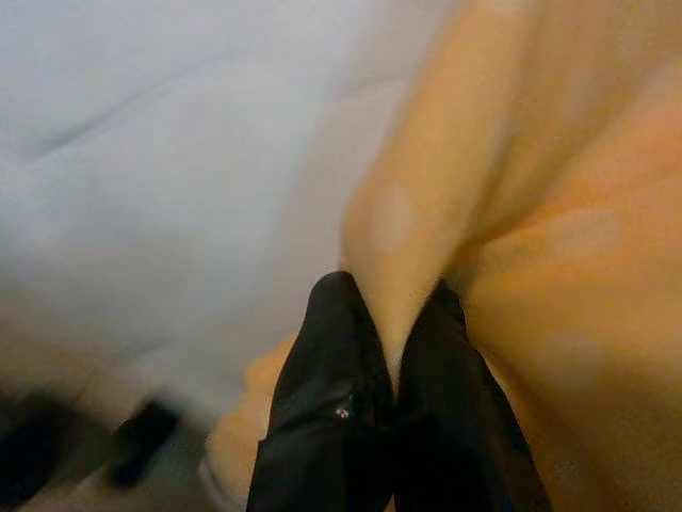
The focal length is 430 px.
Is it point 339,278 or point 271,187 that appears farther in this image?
point 271,187

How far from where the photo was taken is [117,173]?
0.131m

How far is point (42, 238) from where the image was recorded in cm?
14.1

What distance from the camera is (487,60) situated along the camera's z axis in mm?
66

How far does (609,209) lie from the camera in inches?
3.03

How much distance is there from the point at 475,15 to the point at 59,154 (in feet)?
0.427

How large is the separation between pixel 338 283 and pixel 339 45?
0.081 meters

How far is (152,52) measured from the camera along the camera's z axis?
133mm

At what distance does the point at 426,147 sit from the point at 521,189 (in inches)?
0.87

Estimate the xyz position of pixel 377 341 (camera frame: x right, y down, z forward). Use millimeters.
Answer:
(6, 13, 63)

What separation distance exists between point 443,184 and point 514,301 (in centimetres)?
2.5

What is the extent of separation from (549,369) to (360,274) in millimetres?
35

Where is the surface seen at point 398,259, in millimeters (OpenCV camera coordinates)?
(9, 1, 66)

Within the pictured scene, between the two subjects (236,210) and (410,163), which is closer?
(410,163)

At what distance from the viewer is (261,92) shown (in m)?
0.124

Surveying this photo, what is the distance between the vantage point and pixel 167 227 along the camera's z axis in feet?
0.433

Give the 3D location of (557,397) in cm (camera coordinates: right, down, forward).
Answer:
(3.6, 2.3, 7.1)

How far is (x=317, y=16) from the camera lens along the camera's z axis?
0.126 meters

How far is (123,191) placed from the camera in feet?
0.429

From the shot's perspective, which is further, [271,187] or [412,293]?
[271,187]

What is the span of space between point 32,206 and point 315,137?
0.097m
